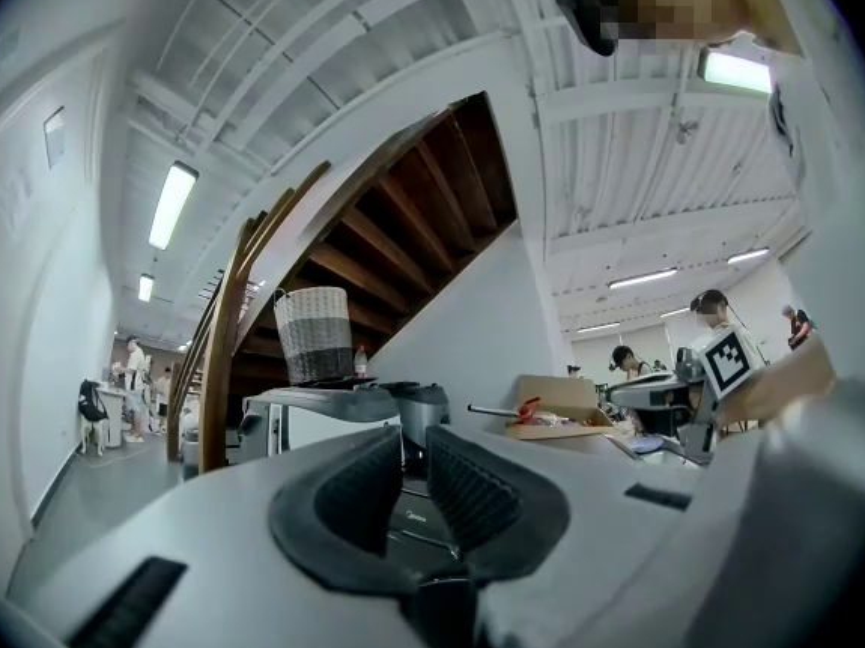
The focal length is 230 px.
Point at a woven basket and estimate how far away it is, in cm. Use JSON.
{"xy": [316, 333], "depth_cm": 97.2}
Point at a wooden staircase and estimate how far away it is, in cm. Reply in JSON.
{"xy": [233, 330], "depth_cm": 132.9}
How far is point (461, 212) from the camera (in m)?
1.628
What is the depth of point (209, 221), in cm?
169.7
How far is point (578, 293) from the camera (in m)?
3.670
